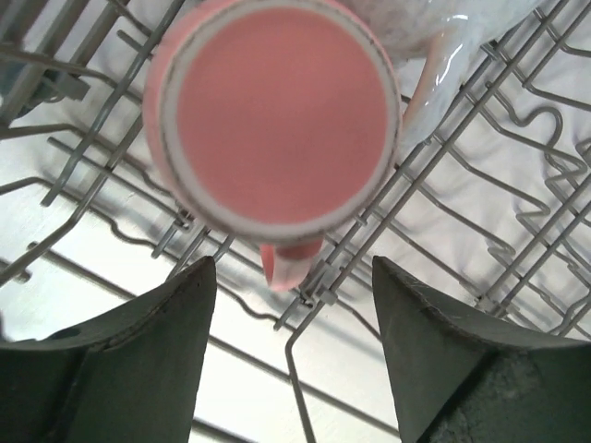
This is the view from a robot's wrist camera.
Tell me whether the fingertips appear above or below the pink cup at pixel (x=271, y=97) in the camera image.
Below.

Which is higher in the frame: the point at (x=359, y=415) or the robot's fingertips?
The robot's fingertips.

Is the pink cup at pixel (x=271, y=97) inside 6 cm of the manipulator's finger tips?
No.

